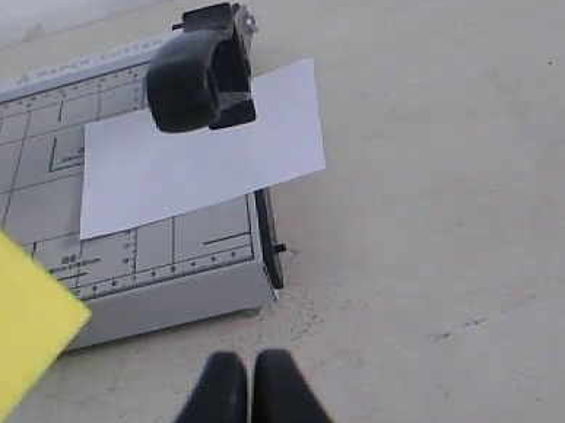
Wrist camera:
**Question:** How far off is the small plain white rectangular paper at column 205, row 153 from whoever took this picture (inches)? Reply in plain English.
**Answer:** The depth of the small plain white rectangular paper at column 205, row 153 is 15.6 in.

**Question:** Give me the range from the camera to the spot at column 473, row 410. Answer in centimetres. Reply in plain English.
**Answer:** The camera sees the spot at column 473, row 410 at a depth of 29.7 cm.

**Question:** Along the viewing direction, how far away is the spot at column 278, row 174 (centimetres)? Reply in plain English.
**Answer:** The spot at column 278, row 174 appears at a camera distance of 37.1 cm.

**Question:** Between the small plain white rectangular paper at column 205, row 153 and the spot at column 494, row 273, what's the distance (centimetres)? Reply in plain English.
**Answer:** A straight line from the small plain white rectangular paper at column 205, row 153 to the spot at column 494, row 273 would be 16.4 cm long.

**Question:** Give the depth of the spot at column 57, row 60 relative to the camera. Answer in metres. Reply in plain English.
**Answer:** The spot at column 57, row 60 has a depth from the camera of 0.596 m.

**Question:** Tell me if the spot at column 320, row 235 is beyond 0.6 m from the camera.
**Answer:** No.

